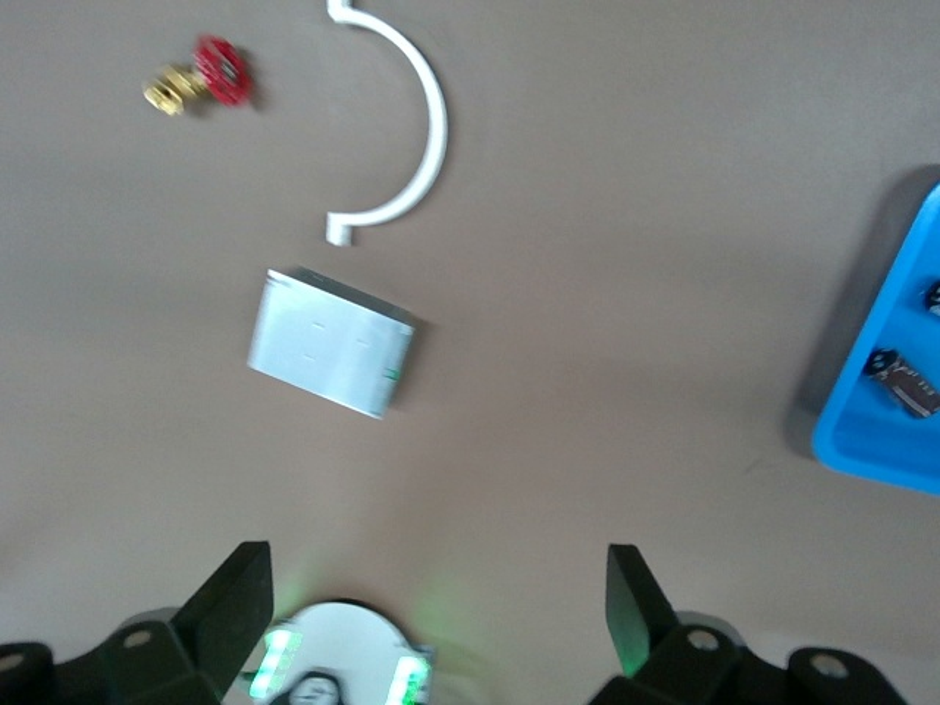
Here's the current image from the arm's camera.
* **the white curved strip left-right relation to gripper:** left
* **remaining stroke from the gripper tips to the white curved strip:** 332 millimeters
